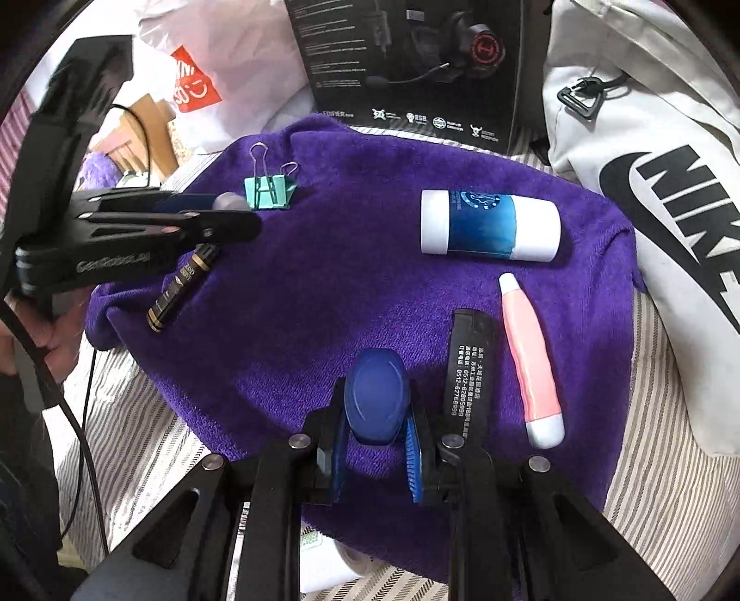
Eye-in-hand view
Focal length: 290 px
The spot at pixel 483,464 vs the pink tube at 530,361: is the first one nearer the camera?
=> Yes.
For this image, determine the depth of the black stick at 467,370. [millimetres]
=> About 116 mm from the camera.
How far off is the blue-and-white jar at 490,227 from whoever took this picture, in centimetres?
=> 12.7 cm, roughly.
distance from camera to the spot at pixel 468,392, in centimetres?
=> The depth is 11.2 cm.
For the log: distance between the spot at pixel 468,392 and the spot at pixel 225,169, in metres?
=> Best guess: 0.269 m.
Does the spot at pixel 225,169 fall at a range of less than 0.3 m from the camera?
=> Yes.
